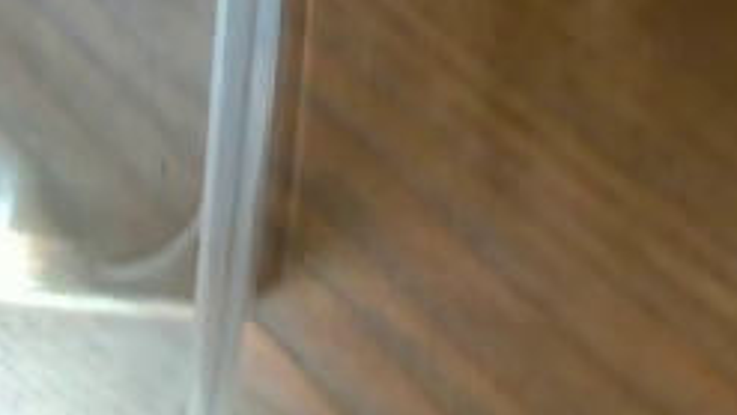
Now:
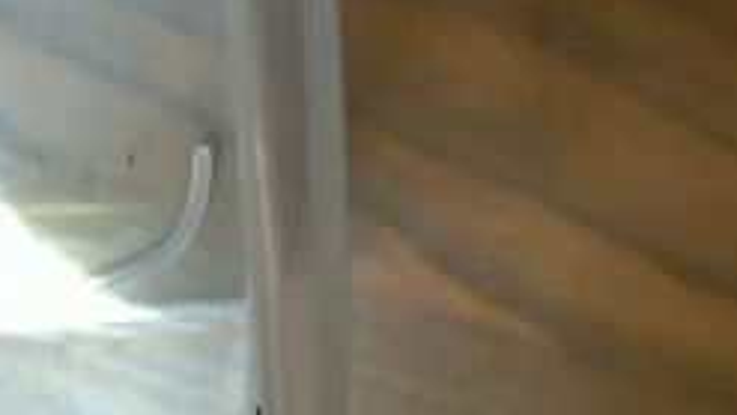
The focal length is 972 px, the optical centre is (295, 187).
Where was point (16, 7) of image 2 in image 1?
[427, 375]
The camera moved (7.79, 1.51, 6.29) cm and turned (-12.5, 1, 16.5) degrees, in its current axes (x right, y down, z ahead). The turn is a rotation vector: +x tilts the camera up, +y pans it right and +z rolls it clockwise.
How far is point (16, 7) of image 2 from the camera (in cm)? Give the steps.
In image 1: (427, 375)
Lens distortion: small
With the camera's turn undone = (427, 375) rotated by (12.5, -1, -16.5) degrees = (425, 121)
Disparity in x = 425 - 16 = 409 px
Pixels from centre = 425 - 295 = 130 px
Depth = (focal length * move right - pixels from centre * move ahead) / disparity = (972 * 7.79 - 130 * 6.29) / 409 = (7571.88 - 817.7) / 409 = 6754.18 / 409 = 16.5 cm
